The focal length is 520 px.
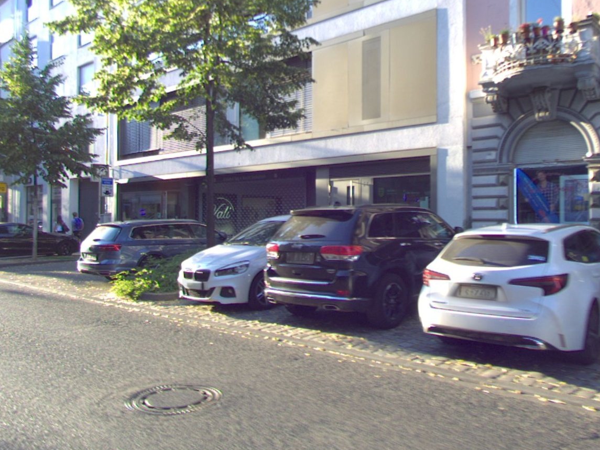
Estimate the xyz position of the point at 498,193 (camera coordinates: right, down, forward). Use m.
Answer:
(4.74, -0.74, 12.17)

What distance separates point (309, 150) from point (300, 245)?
9.53 m

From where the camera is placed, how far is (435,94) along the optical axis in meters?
13.1

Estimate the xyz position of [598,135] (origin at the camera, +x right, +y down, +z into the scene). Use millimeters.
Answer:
(6337, -1827, 10616)

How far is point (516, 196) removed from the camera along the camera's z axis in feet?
40.1

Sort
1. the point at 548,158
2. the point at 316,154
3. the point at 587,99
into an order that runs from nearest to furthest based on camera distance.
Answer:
the point at 587,99, the point at 548,158, the point at 316,154

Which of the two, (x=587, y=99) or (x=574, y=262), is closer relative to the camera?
(x=574, y=262)

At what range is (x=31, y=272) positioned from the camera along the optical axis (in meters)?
16.7

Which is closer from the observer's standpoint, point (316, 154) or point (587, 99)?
point (587, 99)

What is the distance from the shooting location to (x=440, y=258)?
19.0 ft

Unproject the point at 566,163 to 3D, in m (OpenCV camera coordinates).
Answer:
(6.02, -1.35, 11.37)

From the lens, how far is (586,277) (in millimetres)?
5178

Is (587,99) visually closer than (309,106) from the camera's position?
Yes

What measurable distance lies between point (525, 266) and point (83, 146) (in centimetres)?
1664

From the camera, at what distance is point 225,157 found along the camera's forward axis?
1939cm

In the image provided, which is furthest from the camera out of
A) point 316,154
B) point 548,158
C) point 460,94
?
point 316,154

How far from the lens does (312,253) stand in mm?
7003

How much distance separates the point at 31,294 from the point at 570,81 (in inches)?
494

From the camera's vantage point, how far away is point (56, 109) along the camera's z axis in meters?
18.7

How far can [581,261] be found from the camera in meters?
5.34

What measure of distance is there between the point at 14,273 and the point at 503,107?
1477 centimetres

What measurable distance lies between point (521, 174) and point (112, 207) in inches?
758

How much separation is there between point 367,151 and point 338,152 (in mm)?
1083
